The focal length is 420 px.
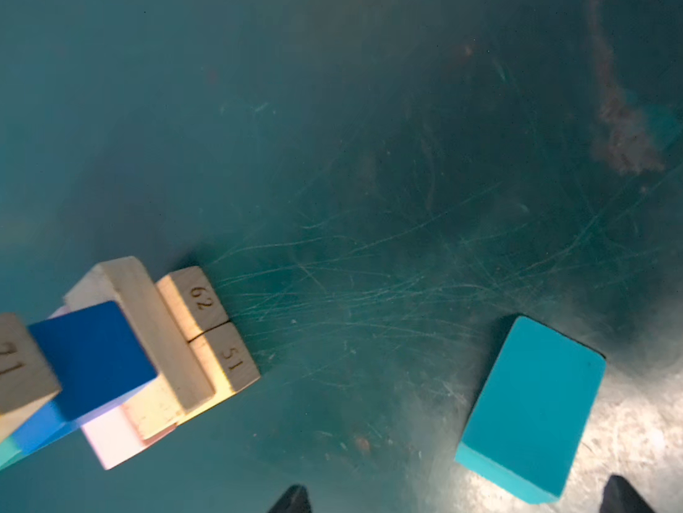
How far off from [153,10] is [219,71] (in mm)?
35

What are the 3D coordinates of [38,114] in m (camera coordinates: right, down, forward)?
(-0.128, -0.058, 0.223)

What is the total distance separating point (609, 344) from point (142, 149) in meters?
0.188

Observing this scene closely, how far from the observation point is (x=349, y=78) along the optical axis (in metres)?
0.138

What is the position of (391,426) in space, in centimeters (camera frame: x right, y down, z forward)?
(2.0, 5.9, 15.4)

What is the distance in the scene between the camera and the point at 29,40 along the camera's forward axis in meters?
0.216

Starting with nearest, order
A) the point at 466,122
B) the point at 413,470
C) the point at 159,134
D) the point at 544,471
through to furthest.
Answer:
the point at 544,471
the point at 466,122
the point at 413,470
the point at 159,134

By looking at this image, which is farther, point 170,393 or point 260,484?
point 260,484

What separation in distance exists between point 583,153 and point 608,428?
7.8 centimetres

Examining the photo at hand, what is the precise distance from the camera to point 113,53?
191mm

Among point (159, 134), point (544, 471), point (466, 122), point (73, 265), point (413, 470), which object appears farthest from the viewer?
point (73, 265)

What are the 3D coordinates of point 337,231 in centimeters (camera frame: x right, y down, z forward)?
(0.0, -0.8, 15.1)

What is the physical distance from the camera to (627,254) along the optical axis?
3.97 inches

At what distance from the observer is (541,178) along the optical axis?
0.110m

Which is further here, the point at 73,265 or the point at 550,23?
the point at 73,265

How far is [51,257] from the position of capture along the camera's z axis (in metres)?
0.240

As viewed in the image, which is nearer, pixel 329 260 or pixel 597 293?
pixel 597 293

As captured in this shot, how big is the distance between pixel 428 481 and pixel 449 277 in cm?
7.5

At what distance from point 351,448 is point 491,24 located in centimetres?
14.7

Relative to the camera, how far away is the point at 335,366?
0.163 meters

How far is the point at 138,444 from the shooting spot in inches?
7.21

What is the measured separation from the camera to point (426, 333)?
0.457 ft

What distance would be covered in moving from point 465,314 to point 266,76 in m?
0.102
